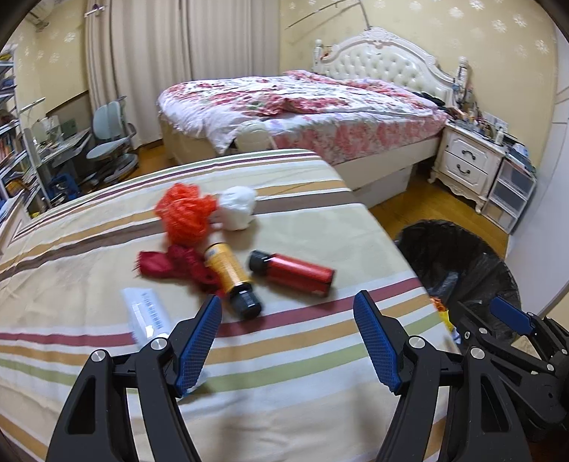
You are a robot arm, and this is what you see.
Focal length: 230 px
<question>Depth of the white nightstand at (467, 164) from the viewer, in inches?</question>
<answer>approx. 48.6in</answer>
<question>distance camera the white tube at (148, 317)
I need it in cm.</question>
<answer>approx. 13.1cm</answer>
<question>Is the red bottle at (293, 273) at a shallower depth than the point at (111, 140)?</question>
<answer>yep</answer>
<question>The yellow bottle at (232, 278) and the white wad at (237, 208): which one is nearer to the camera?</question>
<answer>the yellow bottle</answer>
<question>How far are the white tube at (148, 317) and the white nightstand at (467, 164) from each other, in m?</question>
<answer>approx. 1.899m</answer>
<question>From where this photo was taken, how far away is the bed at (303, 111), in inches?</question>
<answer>approx. 27.3in</answer>
